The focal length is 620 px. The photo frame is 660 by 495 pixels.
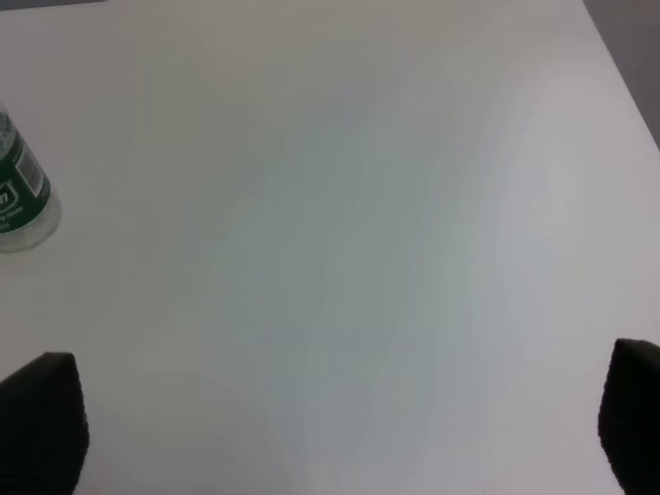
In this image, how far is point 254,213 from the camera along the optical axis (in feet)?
1.469

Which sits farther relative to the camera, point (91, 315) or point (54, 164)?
point (54, 164)

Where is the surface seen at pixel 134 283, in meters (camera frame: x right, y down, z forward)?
(-0.128, 0.021, 0.415)

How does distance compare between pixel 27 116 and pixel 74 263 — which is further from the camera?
pixel 27 116

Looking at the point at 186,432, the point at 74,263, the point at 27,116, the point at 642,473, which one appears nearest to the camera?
the point at 642,473

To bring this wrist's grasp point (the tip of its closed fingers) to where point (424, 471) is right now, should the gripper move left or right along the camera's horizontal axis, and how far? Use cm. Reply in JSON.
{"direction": "right", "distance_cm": 4.8}

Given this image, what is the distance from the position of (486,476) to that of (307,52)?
38.4 centimetres

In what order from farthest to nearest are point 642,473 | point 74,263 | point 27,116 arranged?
point 27,116 > point 74,263 > point 642,473

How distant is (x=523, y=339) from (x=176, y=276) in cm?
22.8

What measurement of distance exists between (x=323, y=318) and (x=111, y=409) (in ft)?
0.445

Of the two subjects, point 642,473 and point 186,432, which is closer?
point 642,473

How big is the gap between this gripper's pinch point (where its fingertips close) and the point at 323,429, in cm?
24.4

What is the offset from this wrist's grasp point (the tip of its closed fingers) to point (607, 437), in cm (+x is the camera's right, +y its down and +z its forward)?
(4.9, 0.5, 0.1)

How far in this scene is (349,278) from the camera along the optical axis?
1.359 feet

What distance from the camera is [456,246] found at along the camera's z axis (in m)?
0.429

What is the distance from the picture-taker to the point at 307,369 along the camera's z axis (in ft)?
1.231

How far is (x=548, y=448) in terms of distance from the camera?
0.347 m

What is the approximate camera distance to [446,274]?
0.416 metres

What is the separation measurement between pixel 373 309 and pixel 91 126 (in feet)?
0.906

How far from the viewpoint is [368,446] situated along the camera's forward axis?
34.7cm

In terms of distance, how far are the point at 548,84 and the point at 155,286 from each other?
0.361 m

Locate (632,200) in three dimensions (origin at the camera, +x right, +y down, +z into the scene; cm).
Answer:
(22.1, -3.7, 45.4)

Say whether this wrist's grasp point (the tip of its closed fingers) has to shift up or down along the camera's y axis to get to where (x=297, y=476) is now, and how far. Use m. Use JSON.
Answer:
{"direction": "down", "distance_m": 0.091}

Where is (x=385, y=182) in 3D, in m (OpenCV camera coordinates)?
(0.043, -0.052, 0.465)

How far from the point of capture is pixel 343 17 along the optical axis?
585 millimetres

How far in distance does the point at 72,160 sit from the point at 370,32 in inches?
11.16

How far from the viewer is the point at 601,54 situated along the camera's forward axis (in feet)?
1.808
